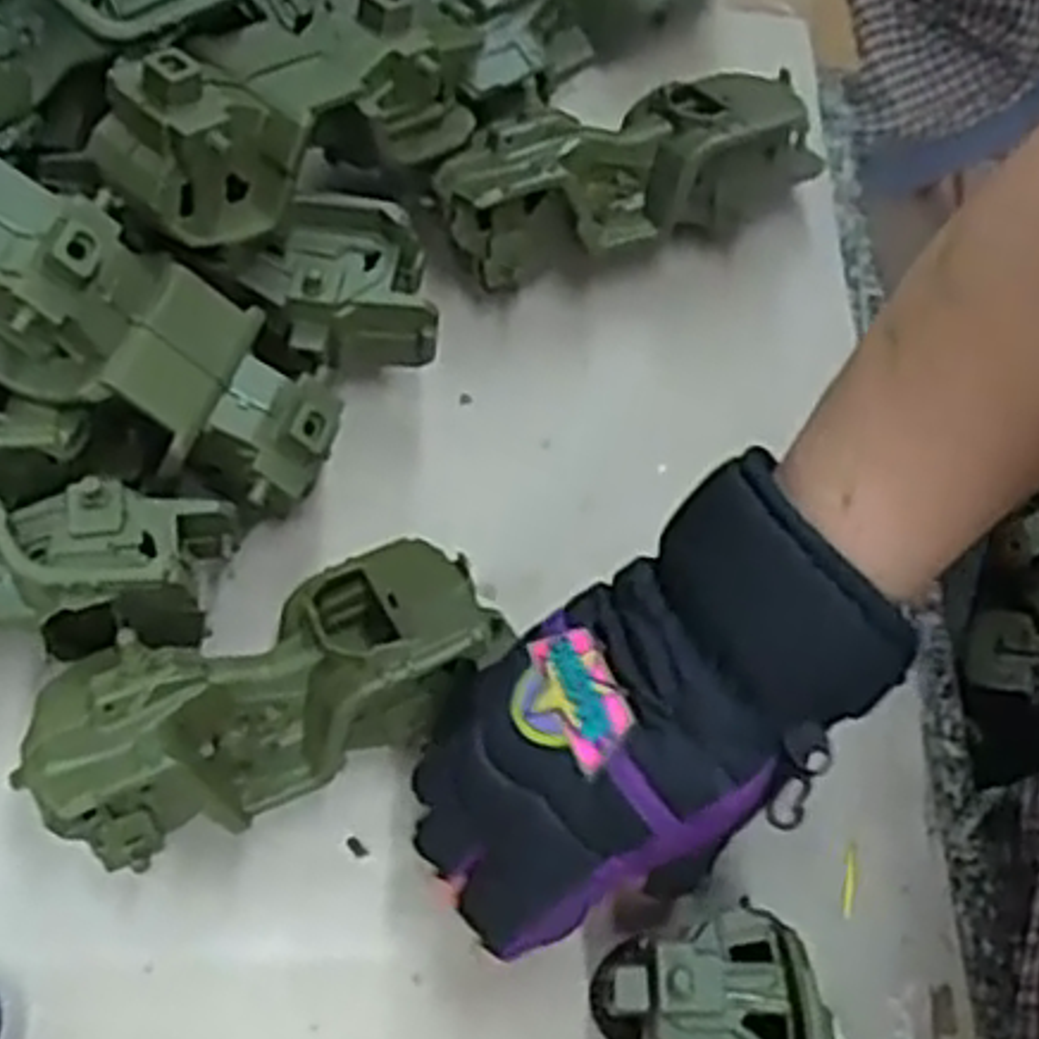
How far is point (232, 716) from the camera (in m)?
0.476
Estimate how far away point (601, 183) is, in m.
0.595
